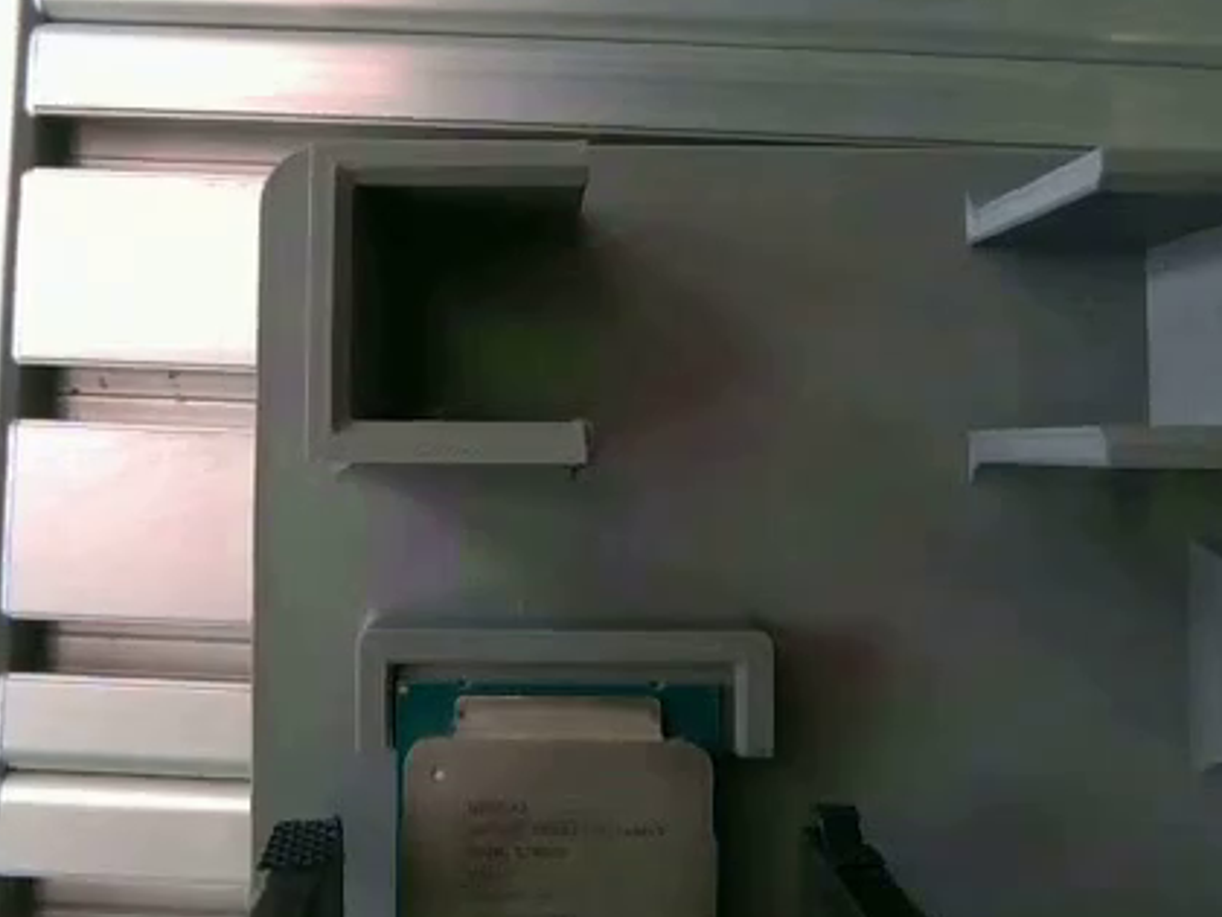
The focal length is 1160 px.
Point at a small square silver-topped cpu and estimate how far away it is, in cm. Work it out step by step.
Pixel: (554, 819)
Endpoints: (402, 866), (714, 866)
Size in pixels = 714 - 402 = 312 px
Actual size: about 4.2 cm
Depth = focal length * actual size / size in pixels = 1160 * 4.2 / 312 = 15.6 cm
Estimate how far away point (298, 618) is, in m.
0.172
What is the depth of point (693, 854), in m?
0.157
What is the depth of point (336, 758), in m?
0.171
